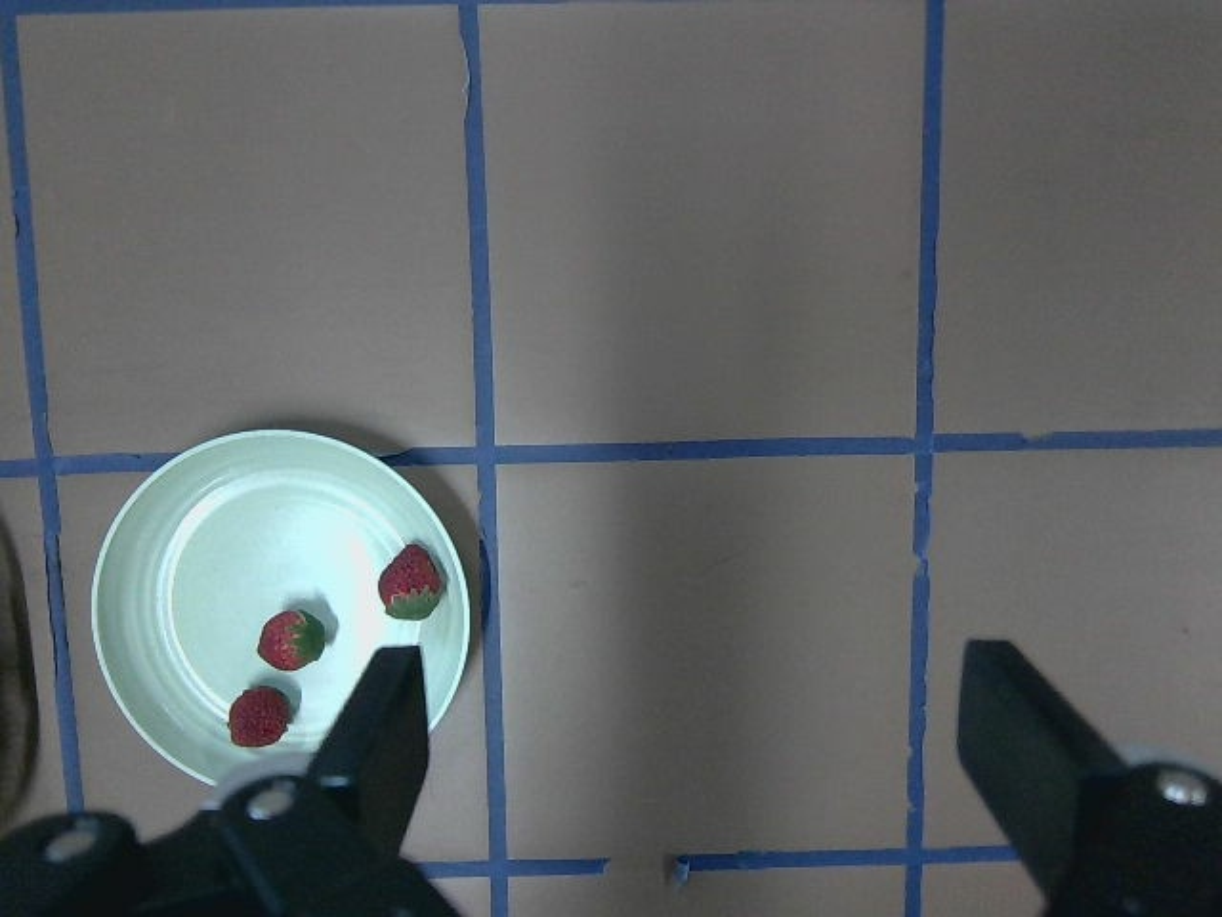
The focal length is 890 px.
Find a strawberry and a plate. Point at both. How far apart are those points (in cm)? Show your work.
Strawberry: at (411, 581), depth ~ 45.5 cm
Plate: at (172, 574), depth ~ 47.7 cm
Difference across the image ~ 13.3 cm
Depth difference = 47.7 - 45.5 = 2.2 cm
Straight-line distance = sqrt(difference across the image**2 + depth difference**2) = sqrt(13.3**2 + 2.2**2) = 13.5 cm
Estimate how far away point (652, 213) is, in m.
0.466
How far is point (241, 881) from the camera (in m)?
0.087
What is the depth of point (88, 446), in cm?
47.7
